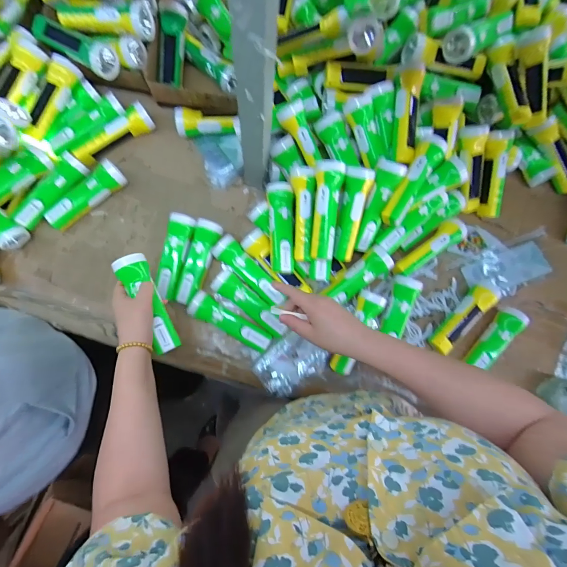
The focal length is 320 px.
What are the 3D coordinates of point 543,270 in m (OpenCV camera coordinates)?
(0.623, -0.030, 0.778)

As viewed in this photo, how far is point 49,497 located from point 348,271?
1.16 meters

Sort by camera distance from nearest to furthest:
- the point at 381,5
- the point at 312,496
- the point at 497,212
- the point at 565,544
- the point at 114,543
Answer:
the point at 565,544, the point at 312,496, the point at 114,543, the point at 381,5, the point at 497,212

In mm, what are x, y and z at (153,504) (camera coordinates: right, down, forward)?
(-157, 267, 392)

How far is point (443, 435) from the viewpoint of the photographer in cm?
29.1

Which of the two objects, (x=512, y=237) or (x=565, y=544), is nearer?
(x=565, y=544)

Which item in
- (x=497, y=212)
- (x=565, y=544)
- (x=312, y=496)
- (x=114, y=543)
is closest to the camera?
(x=565, y=544)

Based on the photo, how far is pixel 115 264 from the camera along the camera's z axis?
53.3 cm

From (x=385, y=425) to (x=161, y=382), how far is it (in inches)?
51.38

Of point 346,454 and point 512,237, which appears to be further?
point 512,237

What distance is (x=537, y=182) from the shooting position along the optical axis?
31.03 inches

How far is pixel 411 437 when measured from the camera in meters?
0.29

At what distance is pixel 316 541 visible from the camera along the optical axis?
216 mm

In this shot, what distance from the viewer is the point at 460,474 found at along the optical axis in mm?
251

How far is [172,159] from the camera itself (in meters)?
0.71

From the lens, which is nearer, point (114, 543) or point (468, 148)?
point (114, 543)

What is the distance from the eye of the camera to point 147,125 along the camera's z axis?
686 millimetres

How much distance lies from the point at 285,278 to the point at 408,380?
1.092 feet

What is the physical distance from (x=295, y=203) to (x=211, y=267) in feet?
0.71

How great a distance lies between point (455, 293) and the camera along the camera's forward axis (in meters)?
0.73

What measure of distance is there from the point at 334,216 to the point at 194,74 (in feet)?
1.57

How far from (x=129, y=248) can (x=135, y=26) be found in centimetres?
41.6

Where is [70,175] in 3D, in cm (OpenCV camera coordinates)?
(-43.0, -21.7, 65.3)
